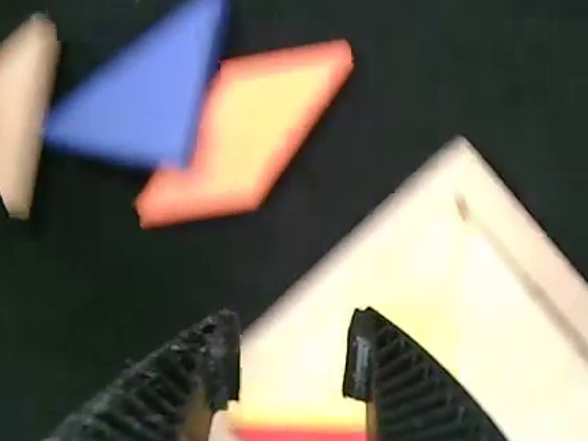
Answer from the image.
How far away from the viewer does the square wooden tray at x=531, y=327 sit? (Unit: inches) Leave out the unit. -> 7.8
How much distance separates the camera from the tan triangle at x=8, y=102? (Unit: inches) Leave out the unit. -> 7.1
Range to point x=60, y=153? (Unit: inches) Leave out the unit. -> 7.3
